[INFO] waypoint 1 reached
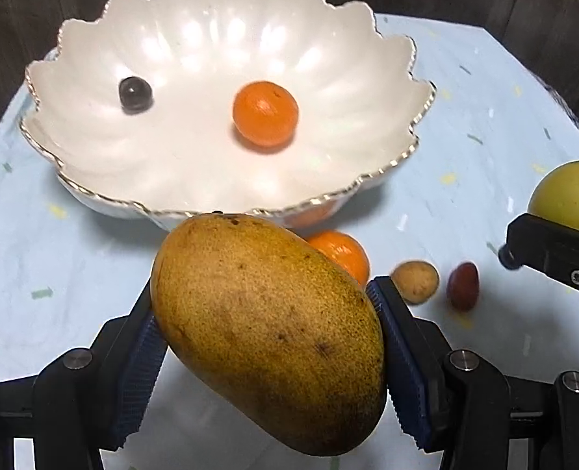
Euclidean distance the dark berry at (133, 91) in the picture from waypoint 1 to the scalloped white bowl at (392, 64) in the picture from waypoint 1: 20.2 centimeters
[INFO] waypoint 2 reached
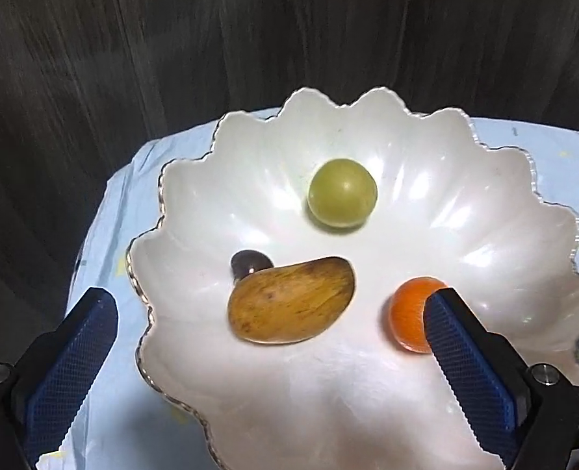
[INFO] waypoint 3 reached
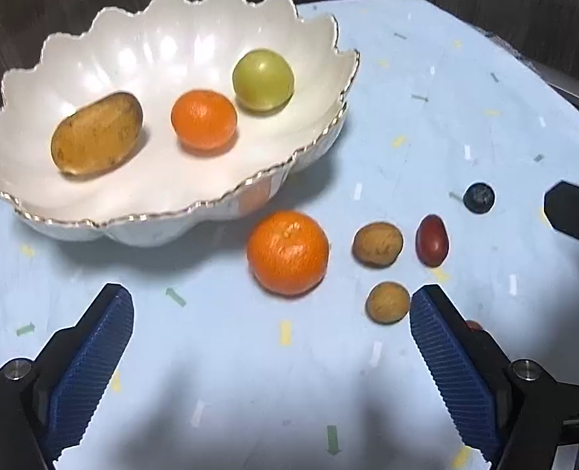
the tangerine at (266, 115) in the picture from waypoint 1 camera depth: 25.3 centimeters
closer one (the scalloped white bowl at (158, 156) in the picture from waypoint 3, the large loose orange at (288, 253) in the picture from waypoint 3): The large loose orange
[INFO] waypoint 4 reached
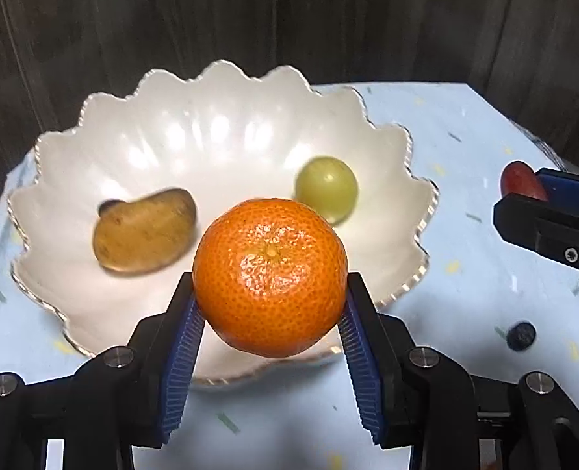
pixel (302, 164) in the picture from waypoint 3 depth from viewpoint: 22.7 centimeters
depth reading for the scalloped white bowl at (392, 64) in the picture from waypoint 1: 28.1 centimeters
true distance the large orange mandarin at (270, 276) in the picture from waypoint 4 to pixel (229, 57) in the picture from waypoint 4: 59.7 centimeters
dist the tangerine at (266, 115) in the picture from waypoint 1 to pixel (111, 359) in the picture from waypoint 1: 20.6 centimeters
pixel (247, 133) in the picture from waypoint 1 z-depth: 25.9 centimeters
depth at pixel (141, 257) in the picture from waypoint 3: 24.0 centimeters
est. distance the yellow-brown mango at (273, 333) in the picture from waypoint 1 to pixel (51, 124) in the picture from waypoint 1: 21.8 centimeters
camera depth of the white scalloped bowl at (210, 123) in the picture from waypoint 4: 34.2 centimeters
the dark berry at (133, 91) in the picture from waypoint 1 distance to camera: 27.4 centimeters
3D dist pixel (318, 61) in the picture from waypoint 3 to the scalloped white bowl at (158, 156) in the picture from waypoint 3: 14.1 centimeters
